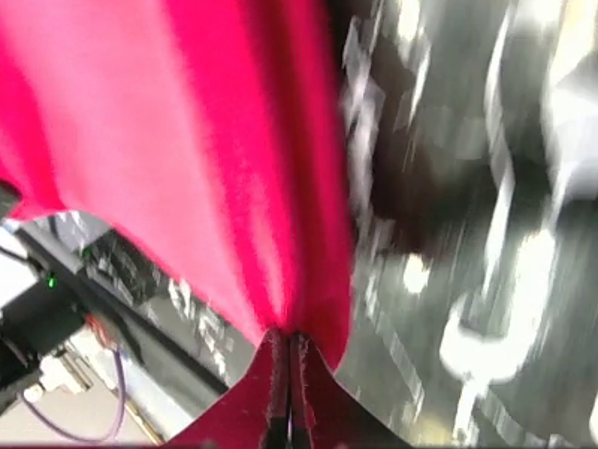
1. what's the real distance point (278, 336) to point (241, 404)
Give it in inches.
1.7
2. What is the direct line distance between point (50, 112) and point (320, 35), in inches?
6.0
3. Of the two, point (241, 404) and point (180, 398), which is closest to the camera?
point (241, 404)
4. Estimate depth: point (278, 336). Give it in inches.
5.4
